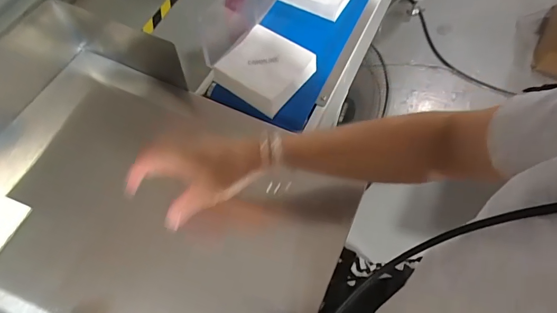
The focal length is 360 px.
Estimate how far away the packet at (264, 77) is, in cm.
56.7
